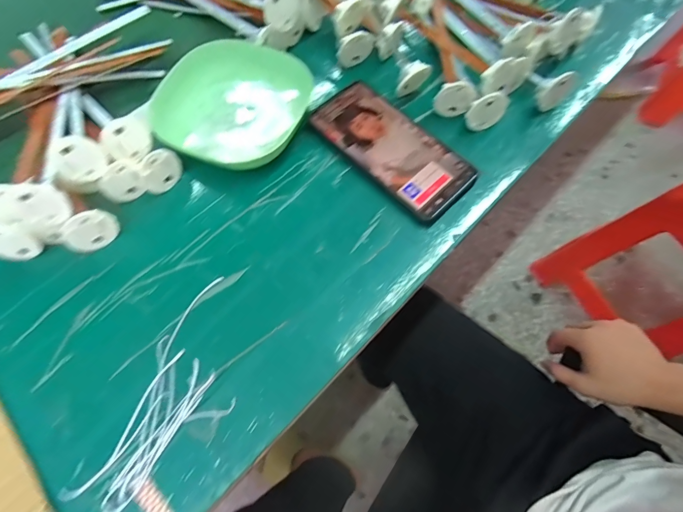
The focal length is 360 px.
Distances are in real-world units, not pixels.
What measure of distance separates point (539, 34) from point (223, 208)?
365 millimetres

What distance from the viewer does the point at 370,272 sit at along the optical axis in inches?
12.19

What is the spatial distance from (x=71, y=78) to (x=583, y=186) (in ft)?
4.500

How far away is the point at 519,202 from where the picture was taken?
1.176 m

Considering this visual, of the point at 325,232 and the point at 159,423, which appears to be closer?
the point at 159,423

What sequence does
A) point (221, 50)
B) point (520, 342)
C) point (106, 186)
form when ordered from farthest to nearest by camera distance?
point (520, 342), point (221, 50), point (106, 186)

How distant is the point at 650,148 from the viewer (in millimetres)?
1267

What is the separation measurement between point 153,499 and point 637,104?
1840 mm

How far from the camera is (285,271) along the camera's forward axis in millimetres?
306

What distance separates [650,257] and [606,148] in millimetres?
447

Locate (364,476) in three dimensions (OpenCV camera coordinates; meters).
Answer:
(0.057, 0.545, 0.889)

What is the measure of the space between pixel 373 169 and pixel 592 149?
54.56 inches

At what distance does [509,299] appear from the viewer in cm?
106.5

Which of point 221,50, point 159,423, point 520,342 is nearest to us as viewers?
point 159,423

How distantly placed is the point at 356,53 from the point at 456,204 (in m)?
0.203

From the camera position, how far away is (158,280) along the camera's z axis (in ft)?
1.002

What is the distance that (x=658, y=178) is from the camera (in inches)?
47.21

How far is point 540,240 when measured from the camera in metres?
1.137

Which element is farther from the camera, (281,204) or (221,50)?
(221,50)

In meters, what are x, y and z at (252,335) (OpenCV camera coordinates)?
(-0.072, 0.063, 0.288)

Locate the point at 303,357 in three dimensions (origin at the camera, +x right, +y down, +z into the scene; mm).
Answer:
(-30, 81, 287)

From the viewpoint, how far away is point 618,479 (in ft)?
1.113

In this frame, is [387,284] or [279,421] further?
[387,284]
